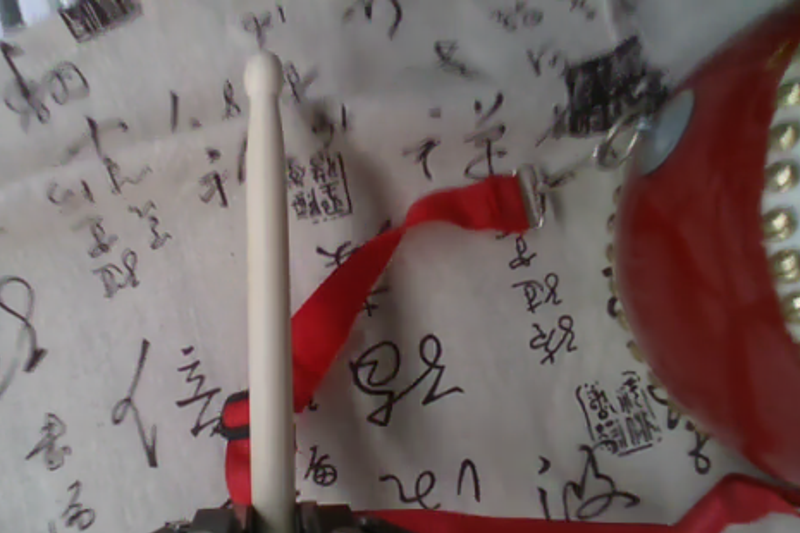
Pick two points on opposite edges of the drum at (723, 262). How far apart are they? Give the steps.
True span ≈ 13.4 cm
Edge pixels: (723, 49), (723, 441)
Span in the image = 441 − 49 = 392 px
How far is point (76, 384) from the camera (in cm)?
31.3
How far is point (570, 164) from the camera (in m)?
0.325
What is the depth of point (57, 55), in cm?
32.7
